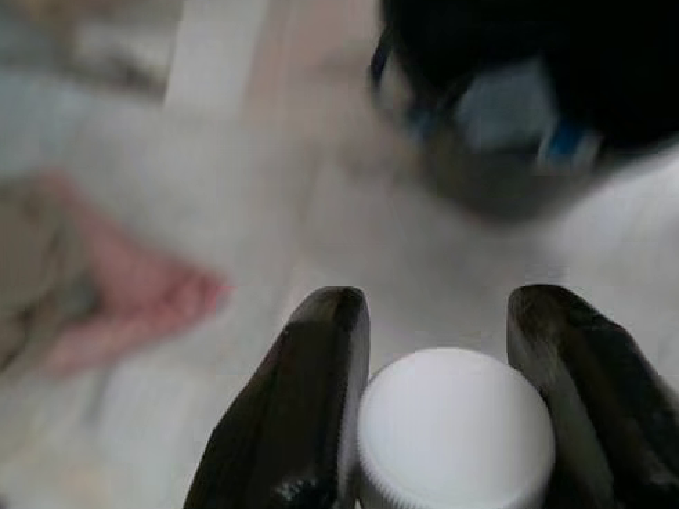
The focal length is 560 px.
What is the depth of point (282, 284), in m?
0.731
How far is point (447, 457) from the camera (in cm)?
7.2
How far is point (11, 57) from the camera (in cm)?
88.4
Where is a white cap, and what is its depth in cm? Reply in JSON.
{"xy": [455, 429], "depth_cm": 7.5}
